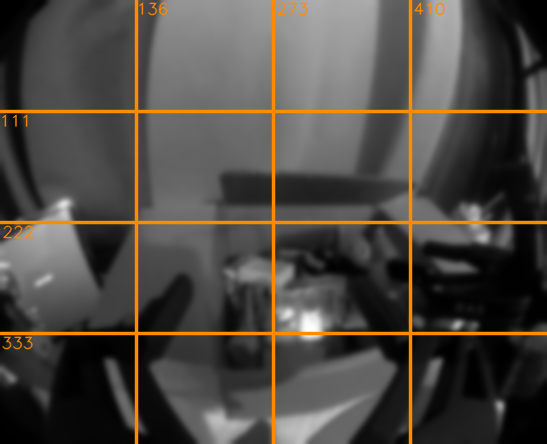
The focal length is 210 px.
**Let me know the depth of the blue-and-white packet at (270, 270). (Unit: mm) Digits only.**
231

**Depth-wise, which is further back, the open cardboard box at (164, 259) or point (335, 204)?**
point (335, 204)

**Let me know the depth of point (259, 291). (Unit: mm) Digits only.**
228

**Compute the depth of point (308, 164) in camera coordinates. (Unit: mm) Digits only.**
324

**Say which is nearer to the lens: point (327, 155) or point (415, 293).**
point (415, 293)

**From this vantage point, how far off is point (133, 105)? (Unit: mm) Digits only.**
208

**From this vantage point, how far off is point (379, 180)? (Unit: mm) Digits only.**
227

